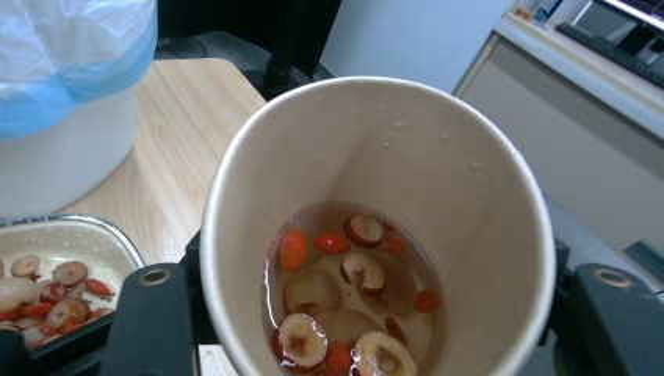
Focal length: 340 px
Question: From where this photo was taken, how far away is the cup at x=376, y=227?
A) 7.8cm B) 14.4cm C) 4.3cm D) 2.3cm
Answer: B) 14.4cm

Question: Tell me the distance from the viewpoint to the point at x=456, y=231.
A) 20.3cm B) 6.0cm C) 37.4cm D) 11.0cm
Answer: D) 11.0cm

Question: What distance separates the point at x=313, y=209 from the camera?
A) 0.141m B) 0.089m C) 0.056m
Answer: A) 0.141m

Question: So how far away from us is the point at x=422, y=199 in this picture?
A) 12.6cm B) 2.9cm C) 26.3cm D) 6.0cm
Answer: A) 12.6cm

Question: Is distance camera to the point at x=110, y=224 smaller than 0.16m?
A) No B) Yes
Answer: A) No

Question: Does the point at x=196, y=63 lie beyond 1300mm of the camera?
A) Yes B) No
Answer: B) No

